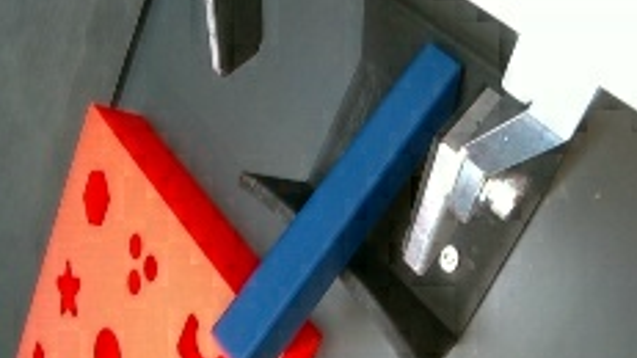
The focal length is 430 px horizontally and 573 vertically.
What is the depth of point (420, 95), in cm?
20.7
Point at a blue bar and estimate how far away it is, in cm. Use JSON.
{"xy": [260, 323], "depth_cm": 18.4}
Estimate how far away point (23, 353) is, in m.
0.41
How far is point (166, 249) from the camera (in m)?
0.30
